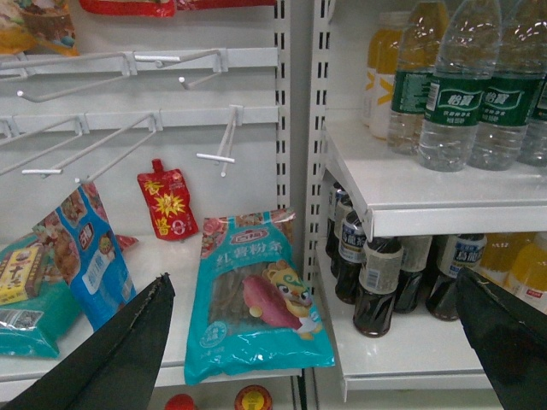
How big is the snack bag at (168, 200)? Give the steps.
Real size ≈ 18.0 cm
Endpoints: (154, 159), (181, 239)
Size in the image = sqrt((181 - 154)^2 + (239 - 159)^2) = 84 px
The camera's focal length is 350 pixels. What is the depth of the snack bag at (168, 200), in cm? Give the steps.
Depth = focal length * real size / size in the image = 350 * 18.0 / 84 = 75.0 cm
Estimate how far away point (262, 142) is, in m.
0.695
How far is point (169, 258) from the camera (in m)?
0.698
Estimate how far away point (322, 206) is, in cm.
77.6
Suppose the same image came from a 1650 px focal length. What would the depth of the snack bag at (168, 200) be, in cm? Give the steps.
Depth = focal length * real size / size in the image = 1650 * 18.0 / 84 = 353.6 cm
